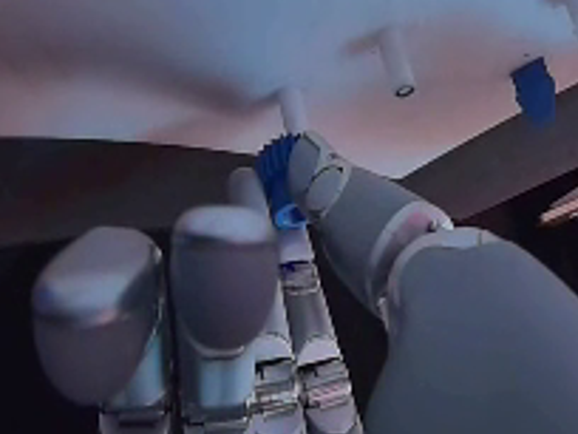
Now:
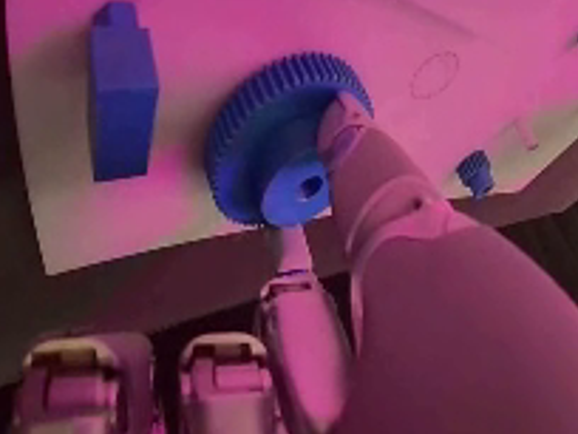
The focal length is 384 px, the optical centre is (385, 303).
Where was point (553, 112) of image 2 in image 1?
[460, 58]
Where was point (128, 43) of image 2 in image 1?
moved
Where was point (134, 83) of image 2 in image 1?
moved
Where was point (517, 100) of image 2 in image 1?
out of view
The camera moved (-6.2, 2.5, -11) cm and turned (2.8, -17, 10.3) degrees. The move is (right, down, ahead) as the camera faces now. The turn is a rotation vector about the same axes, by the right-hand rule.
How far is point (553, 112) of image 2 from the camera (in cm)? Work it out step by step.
Same point in image 1: (460, 58)
Lens distortion: too large to triangulate
Depth by eye ≈ 25.5 cm
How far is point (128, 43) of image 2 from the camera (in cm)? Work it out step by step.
Same point in image 1: it moved, so can't triangulate
Depth by eye ≈ 6.2 cm
